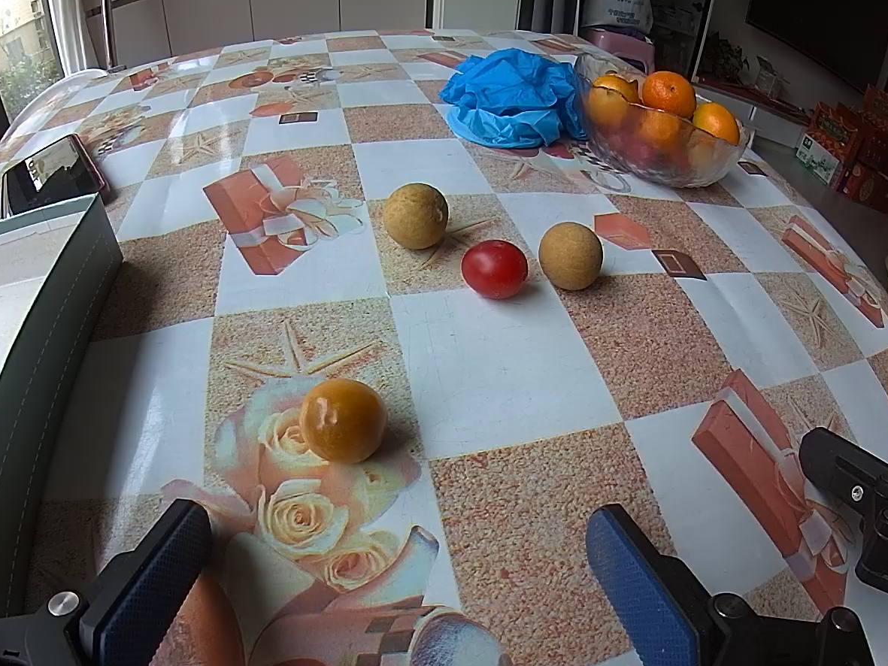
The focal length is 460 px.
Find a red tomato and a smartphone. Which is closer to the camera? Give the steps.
Red tomato: pixel (491, 266), depth ≈ 15.3 cm
Smartphone: pixel (61, 171), depth ≈ 23.1 cm
Comparison: 15.3 < 23.1
Answer: red tomato
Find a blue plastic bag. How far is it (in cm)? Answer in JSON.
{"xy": [516, 100], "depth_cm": 24.0}
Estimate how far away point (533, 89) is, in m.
0.240
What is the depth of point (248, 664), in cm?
9.1
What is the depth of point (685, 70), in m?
1.548
